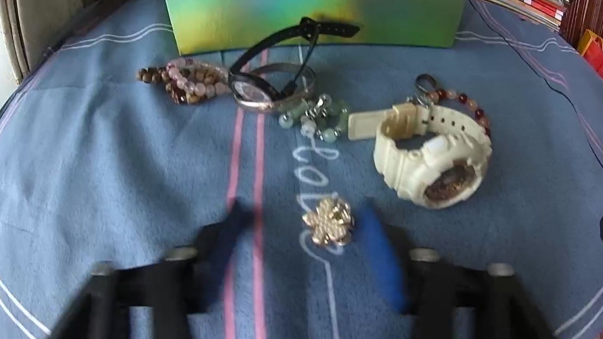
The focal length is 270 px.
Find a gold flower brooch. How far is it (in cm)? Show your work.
Position in the image: (327, 220)
Endpoints: (310, 232), (352, 213)
Size in pixels = sqrt((352 - 310)^2 + (232 - 213)^2) = 46 px
Physical size ≈ 2.1 cm
Depth = focal length * physical size / size in pixels = 270 * 2.1 / 46 = 12.3 cm
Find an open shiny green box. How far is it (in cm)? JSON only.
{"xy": [309, 10], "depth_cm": 20.8}
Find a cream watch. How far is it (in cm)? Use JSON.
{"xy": [431, 160], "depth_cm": 10.7}
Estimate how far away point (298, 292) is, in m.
0.101
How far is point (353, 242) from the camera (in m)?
0.117
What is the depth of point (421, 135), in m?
0.160
